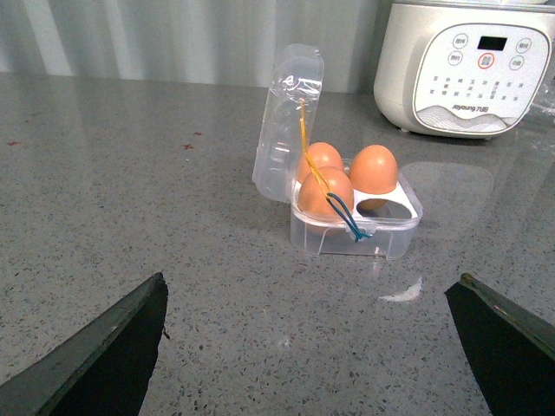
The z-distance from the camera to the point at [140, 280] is 9.2 in.
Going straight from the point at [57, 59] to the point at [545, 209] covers 35.1 in.
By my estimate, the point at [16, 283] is 8.9 in from the camera.
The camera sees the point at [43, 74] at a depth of 29.3 in.
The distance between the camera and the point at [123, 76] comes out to 29.2 in.
